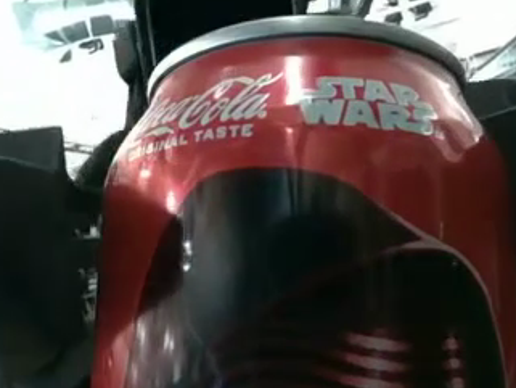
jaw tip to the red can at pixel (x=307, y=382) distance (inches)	1.9
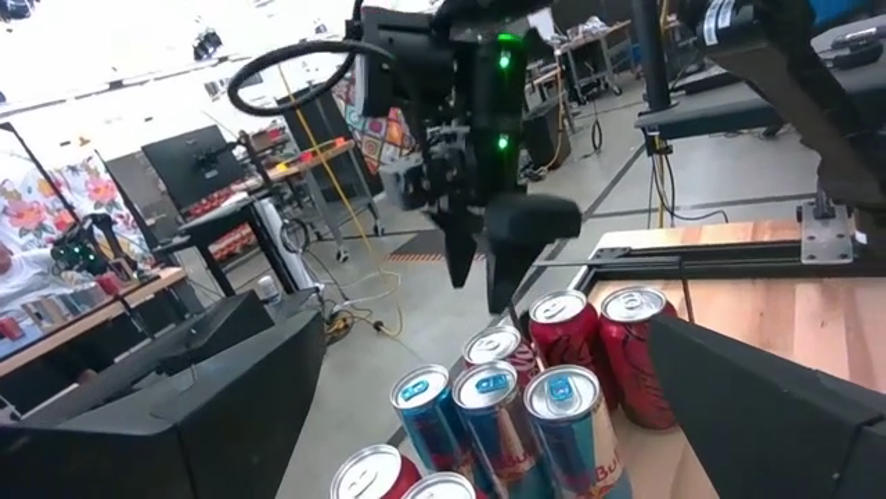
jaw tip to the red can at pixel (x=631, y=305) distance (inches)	12.1
